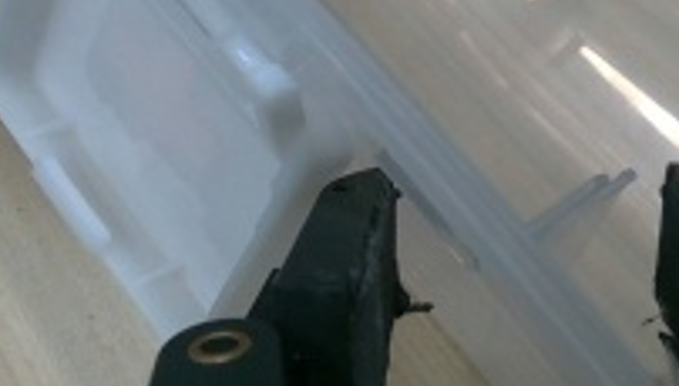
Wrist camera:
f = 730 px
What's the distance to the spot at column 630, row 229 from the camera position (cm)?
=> It's roughly 16.9 cm from the lens.
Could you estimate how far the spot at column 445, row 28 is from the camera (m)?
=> Estimated at 0.195 m.
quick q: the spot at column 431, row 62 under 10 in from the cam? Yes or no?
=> yes
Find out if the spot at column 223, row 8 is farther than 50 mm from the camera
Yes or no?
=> yes
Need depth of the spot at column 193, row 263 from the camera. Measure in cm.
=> I'd say 11.7 cm.
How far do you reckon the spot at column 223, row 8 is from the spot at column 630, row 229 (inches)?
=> It's about 4.9 in.
